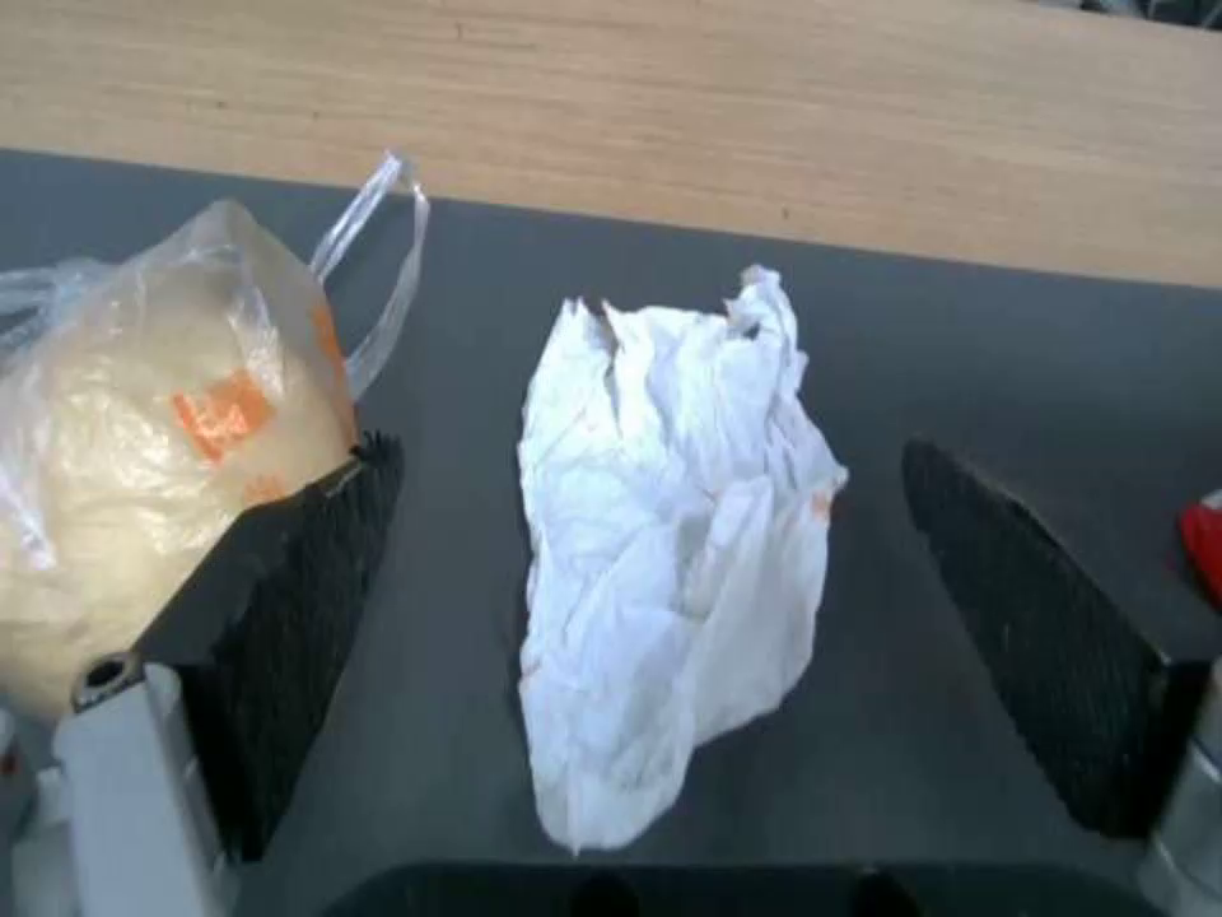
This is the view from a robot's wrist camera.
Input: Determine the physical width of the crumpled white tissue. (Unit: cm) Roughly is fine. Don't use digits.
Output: eight centimetres
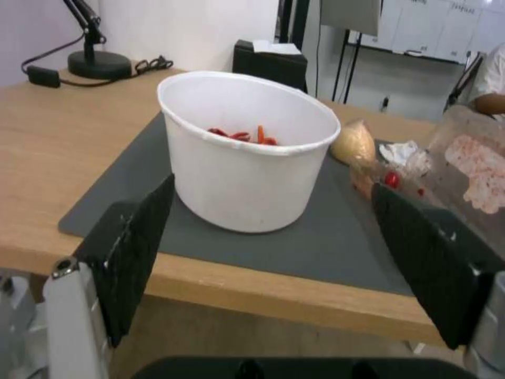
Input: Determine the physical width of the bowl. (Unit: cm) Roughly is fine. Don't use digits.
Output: seventeen centimetres
